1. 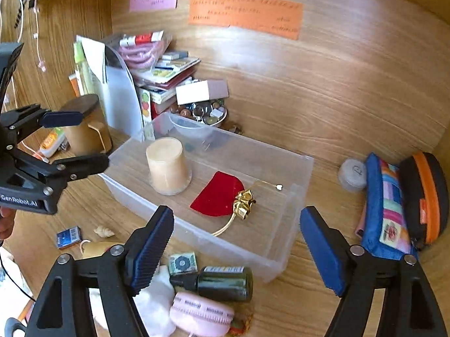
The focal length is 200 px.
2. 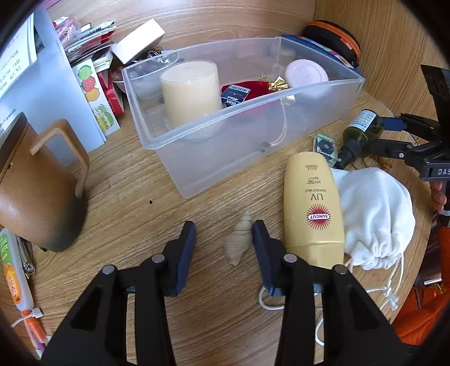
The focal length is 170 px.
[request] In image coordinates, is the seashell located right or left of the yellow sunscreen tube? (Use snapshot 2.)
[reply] Left.
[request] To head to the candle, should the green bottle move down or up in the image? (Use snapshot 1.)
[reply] Up.
